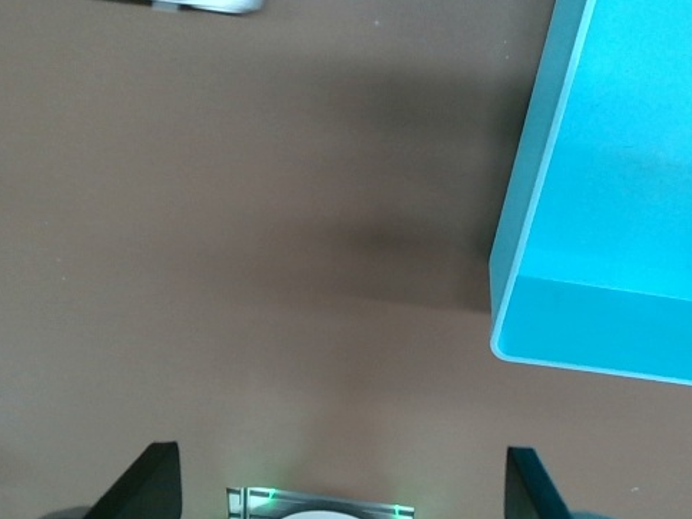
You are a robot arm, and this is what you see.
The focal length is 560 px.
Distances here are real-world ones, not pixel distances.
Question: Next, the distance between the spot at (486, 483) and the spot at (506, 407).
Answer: about 4.0 inches

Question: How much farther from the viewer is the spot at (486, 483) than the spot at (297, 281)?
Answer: about 3.5 inches

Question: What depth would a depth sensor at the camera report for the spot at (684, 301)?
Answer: about 16.4 inches

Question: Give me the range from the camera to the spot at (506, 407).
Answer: about 19.4 inches

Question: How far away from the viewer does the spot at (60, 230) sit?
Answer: about 17.9 inches

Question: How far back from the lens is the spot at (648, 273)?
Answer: about 16.2 inches

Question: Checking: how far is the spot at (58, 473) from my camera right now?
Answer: about 23.5 inches

